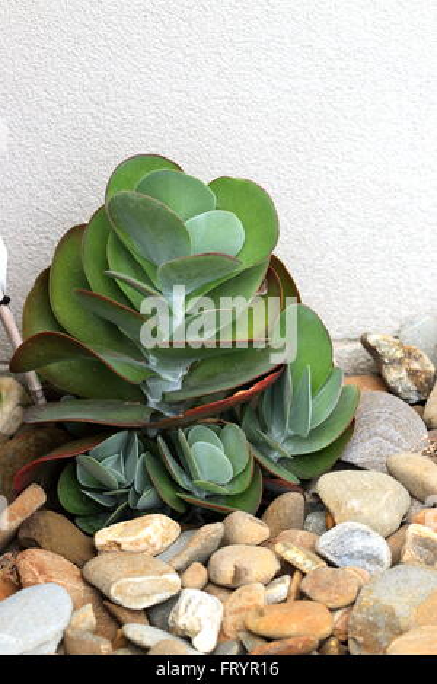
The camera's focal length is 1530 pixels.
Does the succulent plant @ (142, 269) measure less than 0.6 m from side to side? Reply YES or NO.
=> YES
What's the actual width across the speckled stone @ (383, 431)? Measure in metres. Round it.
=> Approx. 0.1 m
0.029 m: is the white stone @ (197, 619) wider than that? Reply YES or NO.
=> YES
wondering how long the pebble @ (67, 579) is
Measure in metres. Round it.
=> Approx. 0.1 m
